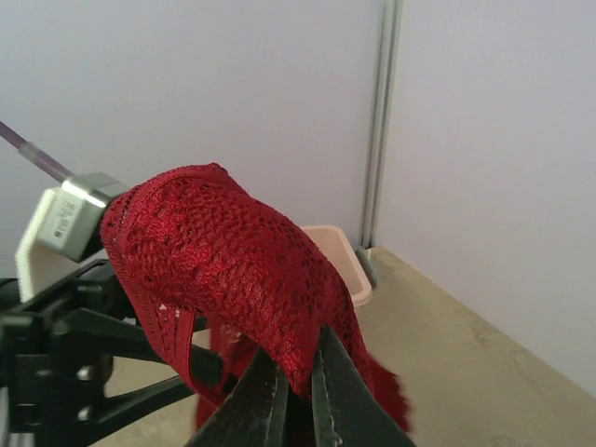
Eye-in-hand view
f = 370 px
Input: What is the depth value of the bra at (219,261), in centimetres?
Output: 8.8
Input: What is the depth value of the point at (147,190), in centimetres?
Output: 10.4
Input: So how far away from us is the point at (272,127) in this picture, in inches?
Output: 26.5
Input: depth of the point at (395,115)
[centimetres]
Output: 74.0
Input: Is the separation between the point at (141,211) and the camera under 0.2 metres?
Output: yes
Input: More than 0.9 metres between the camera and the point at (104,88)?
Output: no
